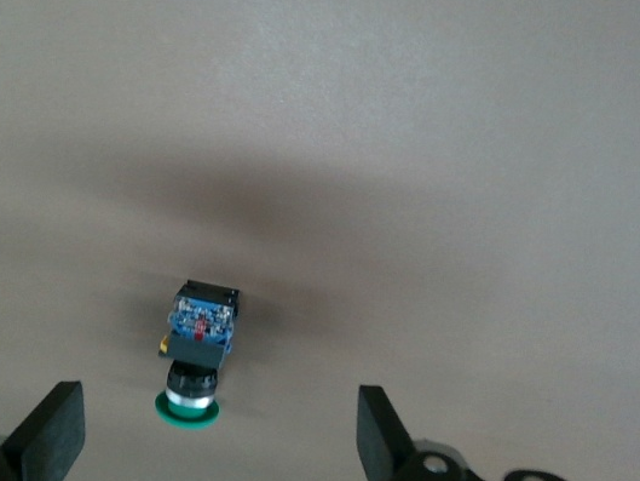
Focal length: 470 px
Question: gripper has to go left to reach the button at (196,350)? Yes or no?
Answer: yes

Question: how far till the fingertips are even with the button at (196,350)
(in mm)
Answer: approximately 92 millimetres

